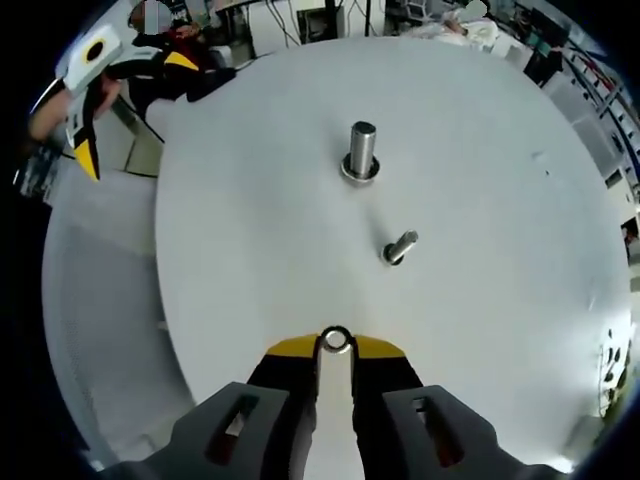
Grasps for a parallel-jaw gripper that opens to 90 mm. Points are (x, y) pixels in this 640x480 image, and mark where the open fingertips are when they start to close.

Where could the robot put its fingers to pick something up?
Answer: [[375, 268], [421, 230]]

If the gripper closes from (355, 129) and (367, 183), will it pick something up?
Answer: Yes

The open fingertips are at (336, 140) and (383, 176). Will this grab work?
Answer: Yes

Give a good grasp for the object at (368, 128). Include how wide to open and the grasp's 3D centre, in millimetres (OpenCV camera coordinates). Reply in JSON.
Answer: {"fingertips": [[334, 153], [386, 153]], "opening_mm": 45, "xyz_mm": [28, -77, 167]}

